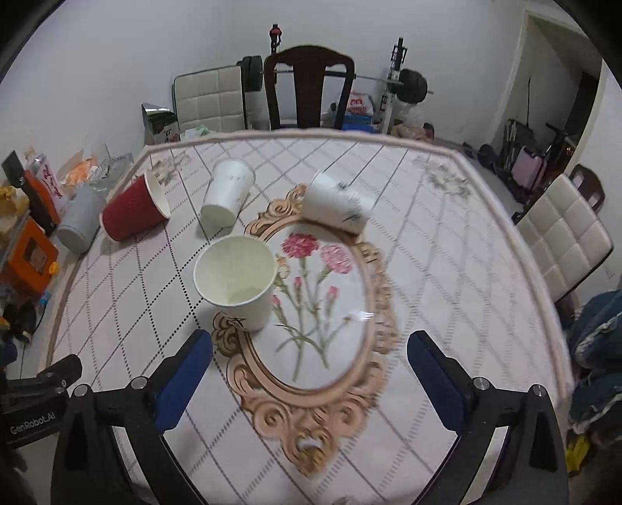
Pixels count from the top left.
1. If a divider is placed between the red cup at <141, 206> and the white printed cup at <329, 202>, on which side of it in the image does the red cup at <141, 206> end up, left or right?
Left.
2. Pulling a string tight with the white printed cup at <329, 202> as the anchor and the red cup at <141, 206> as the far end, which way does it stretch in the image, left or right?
Left.
